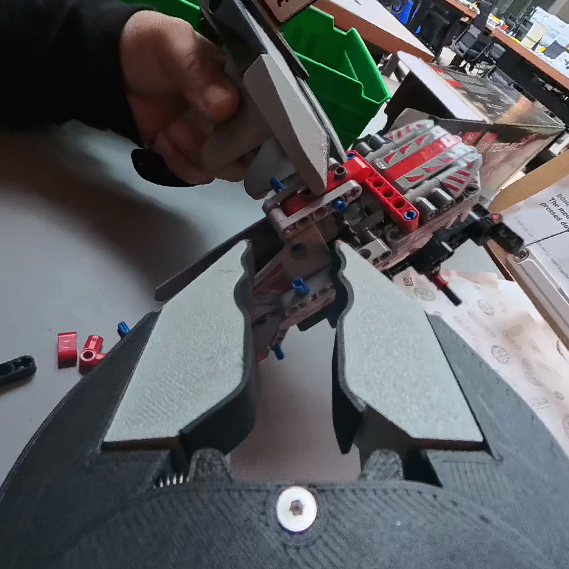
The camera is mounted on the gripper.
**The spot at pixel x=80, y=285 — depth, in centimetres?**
20.5 centimetres.

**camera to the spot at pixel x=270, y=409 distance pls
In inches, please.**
8.0 inches.

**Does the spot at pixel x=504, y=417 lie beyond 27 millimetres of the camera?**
Yes.

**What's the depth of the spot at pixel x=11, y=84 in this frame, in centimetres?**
22.7 centimetres.

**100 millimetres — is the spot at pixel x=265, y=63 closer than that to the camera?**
No.

